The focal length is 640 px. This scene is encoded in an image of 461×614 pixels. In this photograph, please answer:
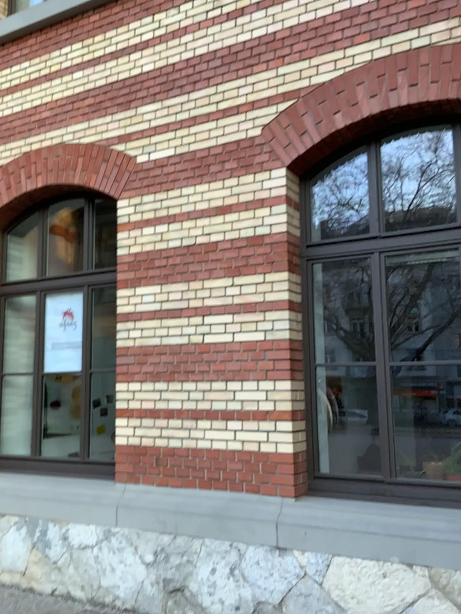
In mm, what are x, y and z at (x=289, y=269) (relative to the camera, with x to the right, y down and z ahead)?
(418, -267, 4573)

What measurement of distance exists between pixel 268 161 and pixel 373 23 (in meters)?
1.18

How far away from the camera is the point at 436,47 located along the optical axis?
13.9ft

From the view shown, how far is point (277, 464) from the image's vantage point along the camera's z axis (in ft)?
14.7

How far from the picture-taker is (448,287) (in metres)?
4.31

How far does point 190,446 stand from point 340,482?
113 cm

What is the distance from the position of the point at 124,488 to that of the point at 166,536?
1.70ft

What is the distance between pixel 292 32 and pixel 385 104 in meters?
1.01

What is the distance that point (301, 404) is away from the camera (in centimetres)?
448

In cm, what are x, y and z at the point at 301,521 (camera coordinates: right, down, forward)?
(46, 140, 422)

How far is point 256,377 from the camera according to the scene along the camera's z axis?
460 centimetres

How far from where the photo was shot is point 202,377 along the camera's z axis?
190 inches

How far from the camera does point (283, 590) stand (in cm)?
423

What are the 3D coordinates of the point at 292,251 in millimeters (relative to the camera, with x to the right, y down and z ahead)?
(442, -397, 4596)

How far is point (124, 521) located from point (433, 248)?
3023mm

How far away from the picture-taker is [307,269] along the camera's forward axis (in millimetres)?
4639

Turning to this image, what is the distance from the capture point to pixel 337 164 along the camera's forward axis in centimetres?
474

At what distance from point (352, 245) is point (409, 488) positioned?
168 cm
